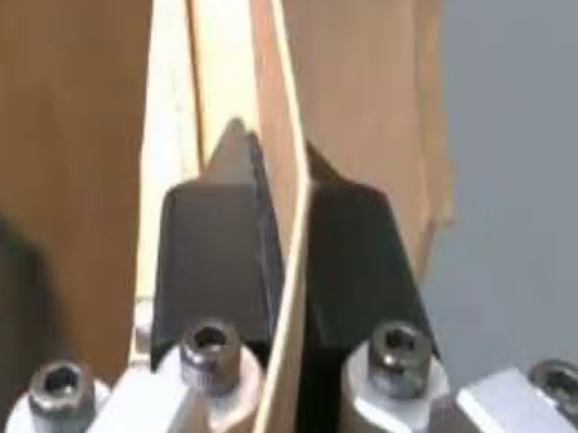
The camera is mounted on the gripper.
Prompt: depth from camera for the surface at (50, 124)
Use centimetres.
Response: 50.3 cm

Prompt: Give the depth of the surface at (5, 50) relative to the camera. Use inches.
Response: 18.0 in

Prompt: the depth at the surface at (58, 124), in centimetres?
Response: 50.9 cm

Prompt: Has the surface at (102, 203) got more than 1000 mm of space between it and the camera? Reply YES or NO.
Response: NO

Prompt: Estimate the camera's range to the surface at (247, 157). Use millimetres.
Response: 132 mm

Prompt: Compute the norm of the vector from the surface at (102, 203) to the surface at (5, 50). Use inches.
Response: 5.4 in

